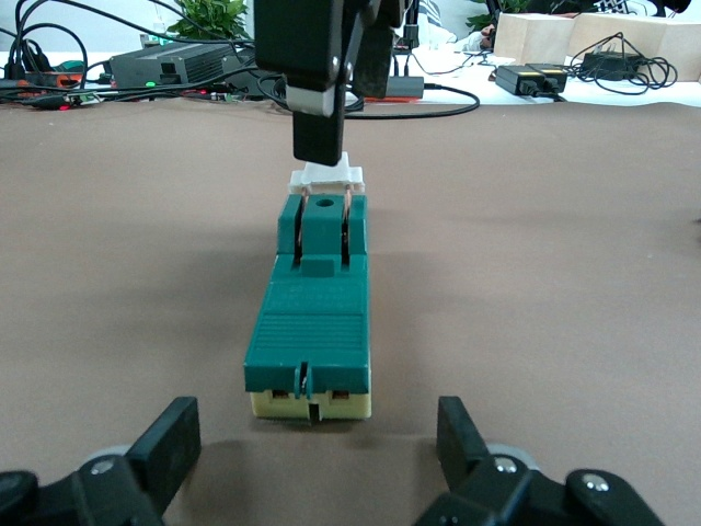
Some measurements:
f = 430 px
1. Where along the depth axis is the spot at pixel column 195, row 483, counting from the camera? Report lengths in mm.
136
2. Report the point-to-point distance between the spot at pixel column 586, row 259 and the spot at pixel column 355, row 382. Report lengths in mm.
176
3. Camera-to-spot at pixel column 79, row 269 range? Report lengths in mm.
245
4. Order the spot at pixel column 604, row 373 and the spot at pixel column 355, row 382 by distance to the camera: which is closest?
spot at pixel column 355, row 382
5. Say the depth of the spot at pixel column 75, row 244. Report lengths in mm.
269
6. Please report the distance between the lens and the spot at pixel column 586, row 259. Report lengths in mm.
248
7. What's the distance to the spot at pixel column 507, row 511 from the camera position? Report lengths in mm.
83
